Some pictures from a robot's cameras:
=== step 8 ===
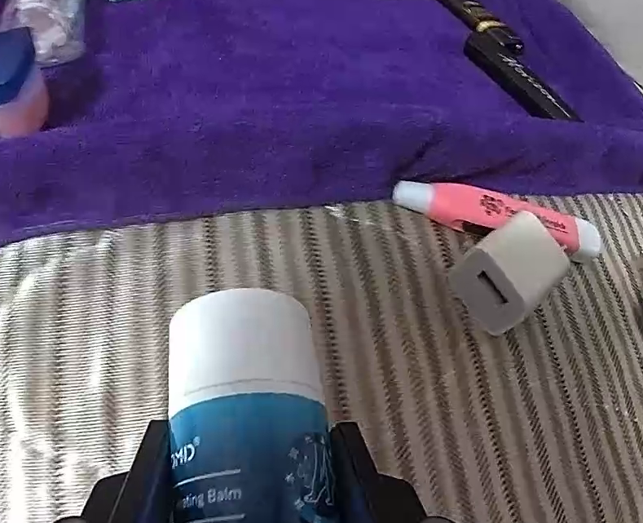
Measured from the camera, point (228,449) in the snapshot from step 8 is 88 millimetres away.
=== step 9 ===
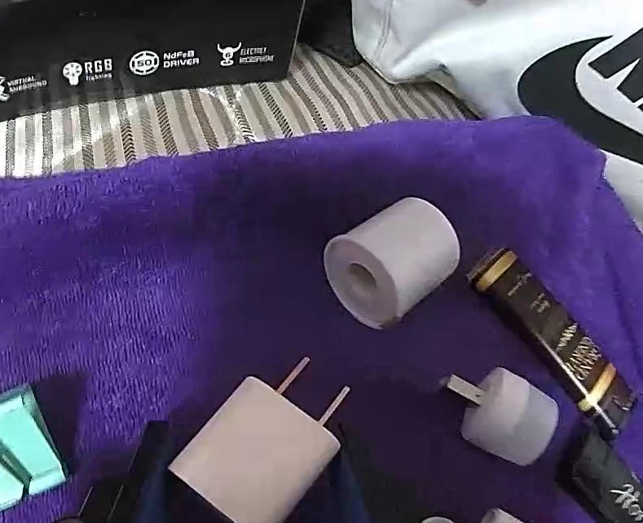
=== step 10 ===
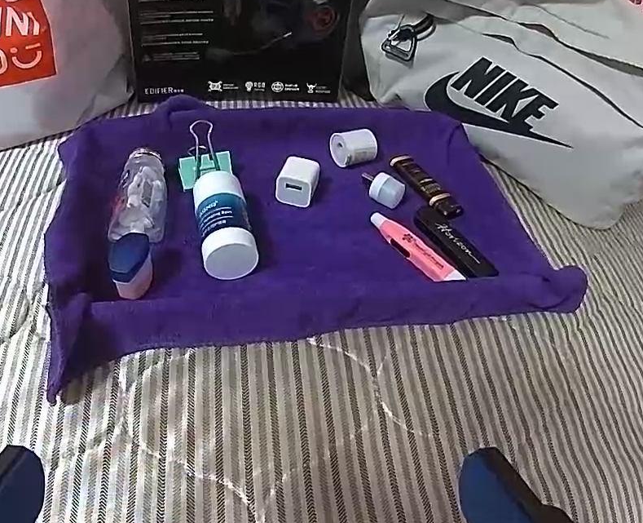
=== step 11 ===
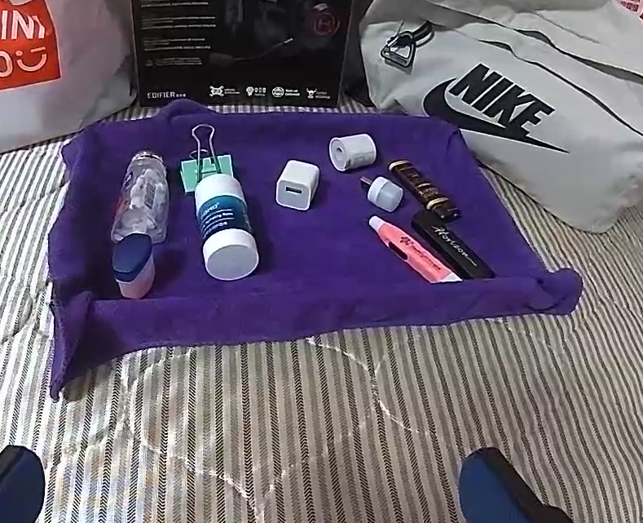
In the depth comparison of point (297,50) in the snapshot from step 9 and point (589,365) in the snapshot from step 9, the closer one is point (589,365) in the snapshot from step 9.
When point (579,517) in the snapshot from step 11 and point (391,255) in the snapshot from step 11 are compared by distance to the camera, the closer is point (579,517) in the snapshot from step 11.
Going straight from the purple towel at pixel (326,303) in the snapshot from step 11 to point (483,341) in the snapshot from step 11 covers 123 millimetres.
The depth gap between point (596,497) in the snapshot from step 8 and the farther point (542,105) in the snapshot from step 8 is 83 millimetres.
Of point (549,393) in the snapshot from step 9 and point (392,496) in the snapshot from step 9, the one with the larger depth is point (549,393) in the snapshot from step 9.
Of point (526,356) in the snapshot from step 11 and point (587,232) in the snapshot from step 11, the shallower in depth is point (526,356) in the snapshot from step 11.
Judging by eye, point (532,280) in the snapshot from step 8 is 144 millimetres from the camera.
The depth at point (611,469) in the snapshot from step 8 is 141 millimetres.
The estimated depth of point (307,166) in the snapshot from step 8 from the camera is 152 millimetres.
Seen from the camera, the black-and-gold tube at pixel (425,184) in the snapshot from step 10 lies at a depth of 417 millimetres.
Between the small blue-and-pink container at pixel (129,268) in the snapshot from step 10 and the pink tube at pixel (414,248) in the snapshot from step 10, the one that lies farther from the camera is the pink tube.
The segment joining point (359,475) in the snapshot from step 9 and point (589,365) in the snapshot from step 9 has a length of 105 millimetres.
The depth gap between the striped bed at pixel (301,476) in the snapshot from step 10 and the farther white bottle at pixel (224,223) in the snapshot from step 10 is 67 millimetres.
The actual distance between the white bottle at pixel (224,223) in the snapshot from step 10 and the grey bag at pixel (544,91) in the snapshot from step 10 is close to 302 millimetres.
